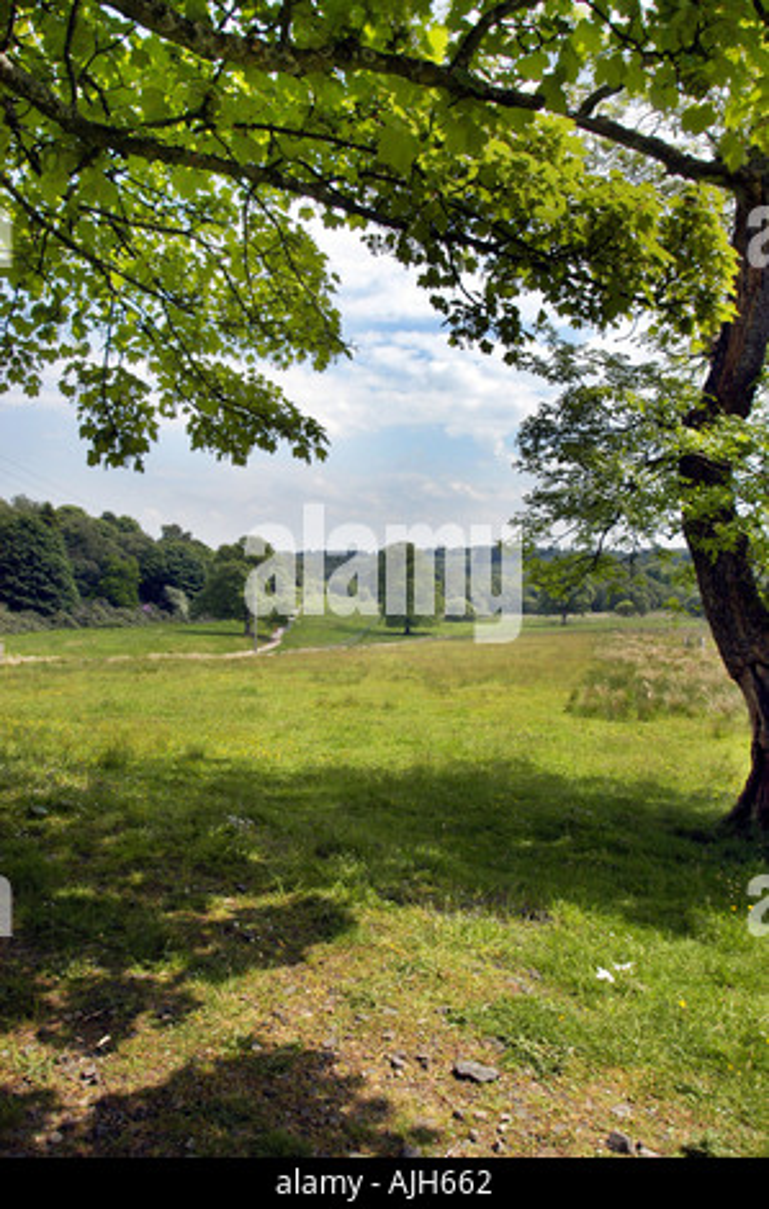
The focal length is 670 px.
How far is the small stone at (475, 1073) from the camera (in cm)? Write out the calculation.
Edge pixels: (452, 1067), (497, 1078)
Physical size ≈ 29.5 cm
Size in the image = sqrt((497 - 452)^2 + (1078 - 1067)^2) = 46 px
Depth = focal length * physical size / size in the image = 670 * 29.5 / 46 = 429.7 cm
